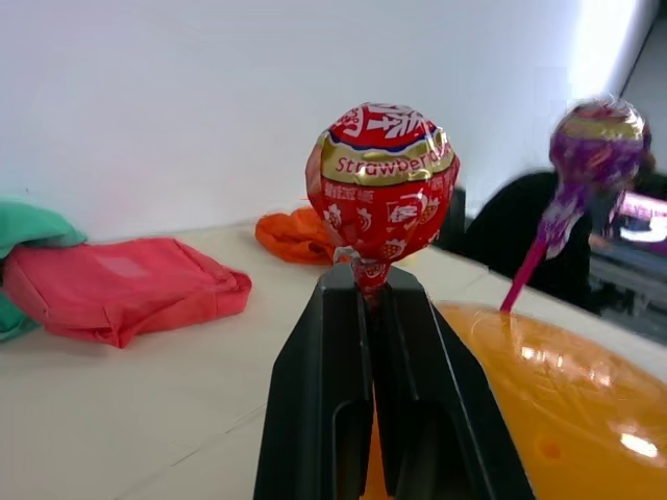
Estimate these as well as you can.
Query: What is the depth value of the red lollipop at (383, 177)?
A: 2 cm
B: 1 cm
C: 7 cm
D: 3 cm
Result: C
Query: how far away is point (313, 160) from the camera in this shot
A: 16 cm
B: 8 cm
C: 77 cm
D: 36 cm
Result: B
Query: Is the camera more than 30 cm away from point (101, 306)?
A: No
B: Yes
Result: B
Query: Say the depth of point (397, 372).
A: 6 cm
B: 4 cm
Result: A
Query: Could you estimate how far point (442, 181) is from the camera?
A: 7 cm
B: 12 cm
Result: A
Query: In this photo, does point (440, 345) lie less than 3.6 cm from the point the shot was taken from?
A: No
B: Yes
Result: A
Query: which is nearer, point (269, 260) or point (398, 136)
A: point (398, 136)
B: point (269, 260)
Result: A
